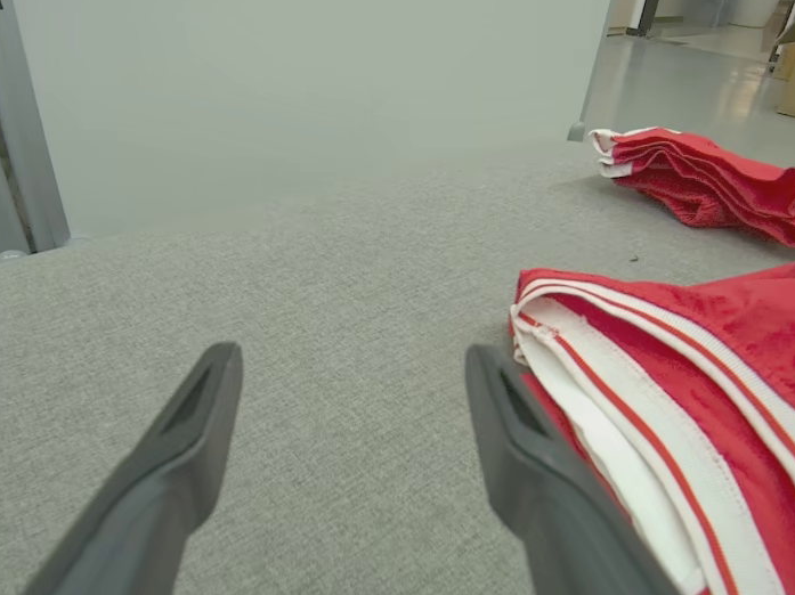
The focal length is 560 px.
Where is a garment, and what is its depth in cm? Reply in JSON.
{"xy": [719, 188], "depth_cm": 35.5}
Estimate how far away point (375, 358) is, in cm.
23.4
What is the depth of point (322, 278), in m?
0.287
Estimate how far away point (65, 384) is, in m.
0.215
